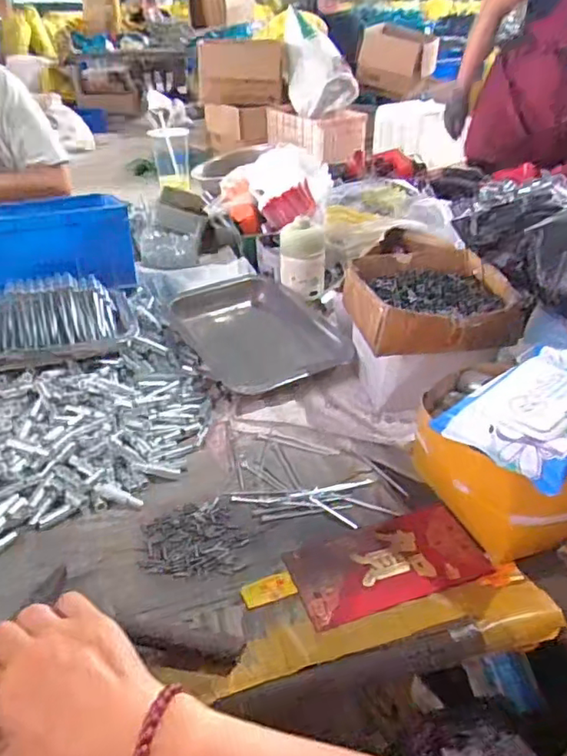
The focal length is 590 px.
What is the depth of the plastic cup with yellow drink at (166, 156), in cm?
133.8
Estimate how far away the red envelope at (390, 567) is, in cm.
52.6
